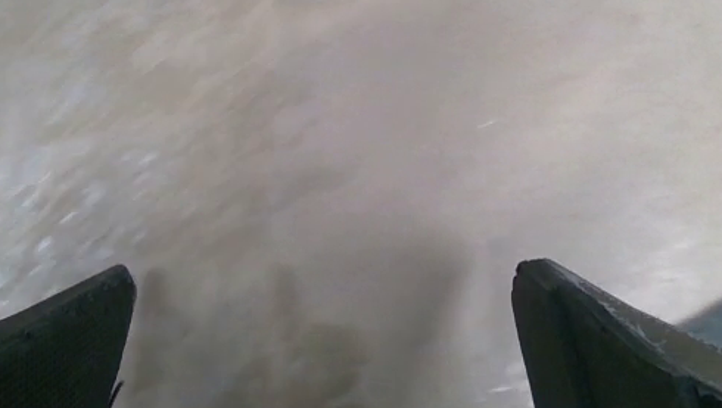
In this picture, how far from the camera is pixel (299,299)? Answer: roughly 16.5 centimetres
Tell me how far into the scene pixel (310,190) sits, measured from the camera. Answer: roughly 16.7 centimetres
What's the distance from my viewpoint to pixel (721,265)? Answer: roughly 18.4 centimetres
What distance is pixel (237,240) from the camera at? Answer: roughly 16.3 centimetres
